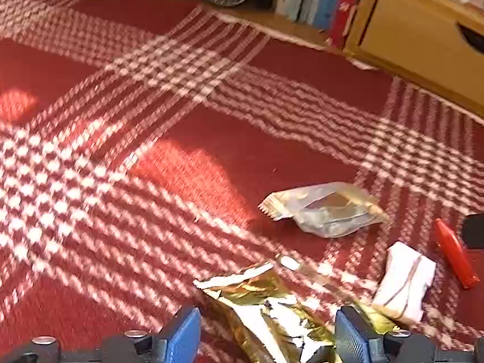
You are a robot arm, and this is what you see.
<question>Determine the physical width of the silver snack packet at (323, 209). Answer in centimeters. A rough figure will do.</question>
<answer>approx. 3 centimeters</answer>
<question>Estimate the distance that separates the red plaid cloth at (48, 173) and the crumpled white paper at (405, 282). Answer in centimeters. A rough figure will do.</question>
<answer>approx. 21 centimeters</answer>
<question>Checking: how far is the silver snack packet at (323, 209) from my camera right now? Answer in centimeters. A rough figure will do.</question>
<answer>approx. 22 centimeters</answer>
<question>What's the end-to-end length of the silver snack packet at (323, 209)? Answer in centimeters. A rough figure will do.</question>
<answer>approx. 6 centimeters</answer>
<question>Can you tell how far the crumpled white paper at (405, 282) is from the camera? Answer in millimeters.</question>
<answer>approx. 205 millimeters</answer>
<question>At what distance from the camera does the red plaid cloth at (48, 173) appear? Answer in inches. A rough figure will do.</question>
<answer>approx. 9 inches</answer>
